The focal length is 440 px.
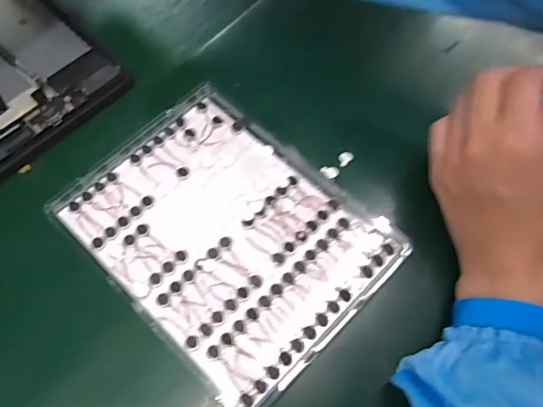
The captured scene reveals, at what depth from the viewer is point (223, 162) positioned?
34.8cm

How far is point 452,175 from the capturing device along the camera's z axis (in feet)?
0.955

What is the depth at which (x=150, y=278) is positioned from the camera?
0.979 feet

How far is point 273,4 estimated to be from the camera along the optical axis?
428 mm

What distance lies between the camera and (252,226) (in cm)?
32.4

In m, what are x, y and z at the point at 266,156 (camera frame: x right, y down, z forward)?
(-0.005, -0.035, 0.351)

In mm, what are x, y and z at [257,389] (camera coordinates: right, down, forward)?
(-9, 117, 270)

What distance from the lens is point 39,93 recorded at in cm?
36.7

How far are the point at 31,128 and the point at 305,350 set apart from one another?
10.86 inches

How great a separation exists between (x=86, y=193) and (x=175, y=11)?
0.726 ft

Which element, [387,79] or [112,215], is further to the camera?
[387,79]

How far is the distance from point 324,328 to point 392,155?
0.203 meters

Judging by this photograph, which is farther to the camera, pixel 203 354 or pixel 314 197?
pixel 314 197

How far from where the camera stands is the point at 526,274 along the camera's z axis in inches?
10.63

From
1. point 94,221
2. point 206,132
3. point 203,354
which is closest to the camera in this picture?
point 203,354

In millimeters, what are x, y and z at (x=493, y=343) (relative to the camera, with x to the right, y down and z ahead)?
(121, 78, 248)

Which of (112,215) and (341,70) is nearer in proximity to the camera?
(112,215)

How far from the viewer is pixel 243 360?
0.911 ft

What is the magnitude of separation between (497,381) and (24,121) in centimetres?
37.6

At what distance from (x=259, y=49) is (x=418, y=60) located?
0.144 metres

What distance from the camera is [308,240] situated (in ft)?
1.049

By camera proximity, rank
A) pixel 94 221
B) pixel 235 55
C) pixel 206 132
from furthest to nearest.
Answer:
pixel 235 55, pixel 206 132, pixel 94 221

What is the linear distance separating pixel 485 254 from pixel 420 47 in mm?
222
